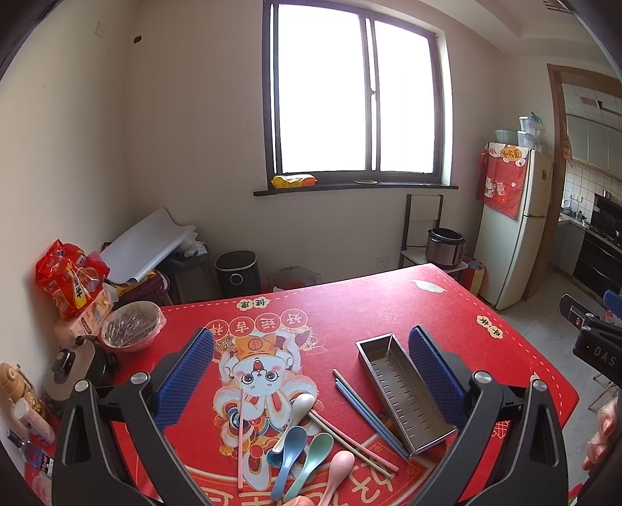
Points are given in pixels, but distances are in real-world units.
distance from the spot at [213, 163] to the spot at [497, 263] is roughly 217.9 cm
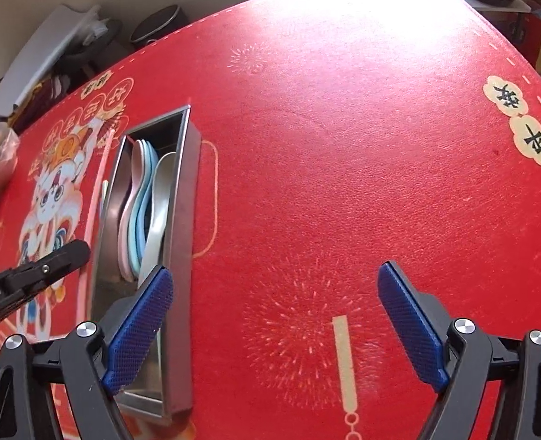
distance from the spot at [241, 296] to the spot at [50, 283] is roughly 14.3 cm
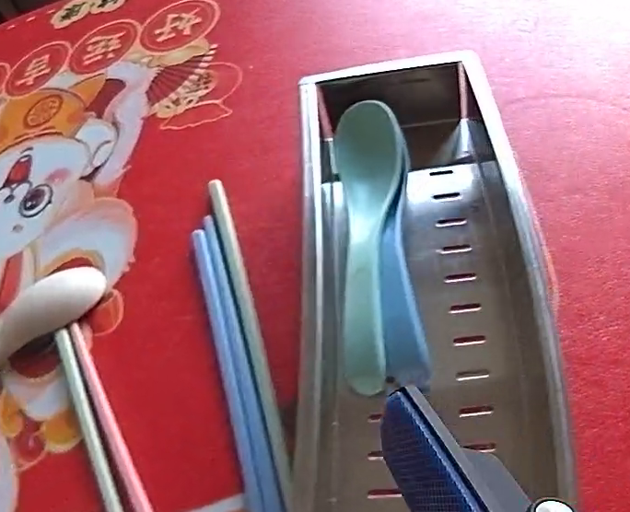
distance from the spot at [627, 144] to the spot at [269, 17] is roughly 27.9 cm
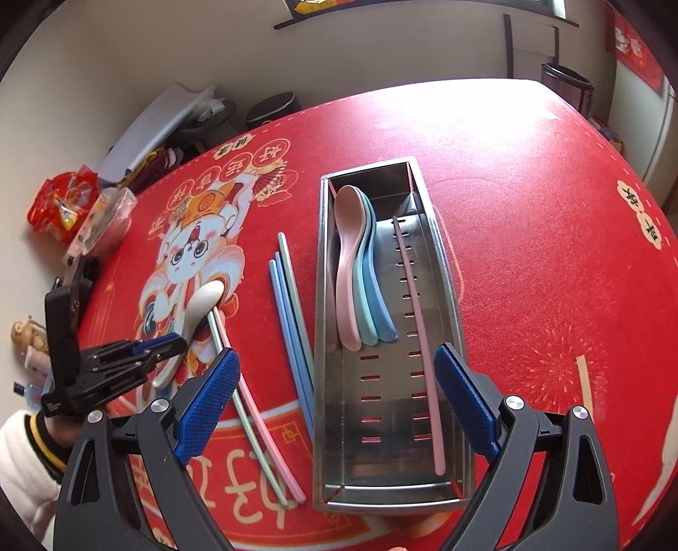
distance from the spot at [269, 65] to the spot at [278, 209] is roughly 101.7 cm
